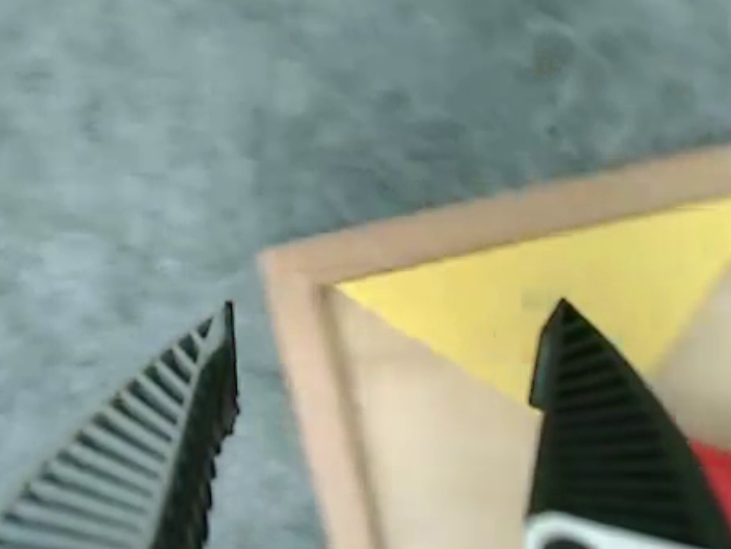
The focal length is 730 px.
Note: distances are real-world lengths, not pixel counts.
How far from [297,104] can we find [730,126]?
0.318 ft

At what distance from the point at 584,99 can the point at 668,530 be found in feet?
0.353

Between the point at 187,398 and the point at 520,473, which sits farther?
the point at 520,473

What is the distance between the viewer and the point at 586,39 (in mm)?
163

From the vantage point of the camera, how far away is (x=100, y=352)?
16.7cm

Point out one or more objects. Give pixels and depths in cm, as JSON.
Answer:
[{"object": "yellow triangle", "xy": [604, 275], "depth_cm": 16.2}]

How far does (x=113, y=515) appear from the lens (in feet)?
0.269

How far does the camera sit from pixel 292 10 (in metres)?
0.157

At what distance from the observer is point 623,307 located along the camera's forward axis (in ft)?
0.538

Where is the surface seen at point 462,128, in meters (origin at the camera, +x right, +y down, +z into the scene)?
(0.022, -0.033, 0.164)

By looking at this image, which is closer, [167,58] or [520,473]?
[167,58]

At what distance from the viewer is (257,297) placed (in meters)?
0.167

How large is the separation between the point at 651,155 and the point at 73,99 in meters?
0.130

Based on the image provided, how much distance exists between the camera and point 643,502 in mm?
86

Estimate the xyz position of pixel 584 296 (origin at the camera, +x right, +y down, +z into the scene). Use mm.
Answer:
(47, 5, 163)

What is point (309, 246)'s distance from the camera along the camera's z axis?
0.522 feet

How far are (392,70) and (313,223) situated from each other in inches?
1.52

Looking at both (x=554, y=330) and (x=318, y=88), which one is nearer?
(x=554, y=330)
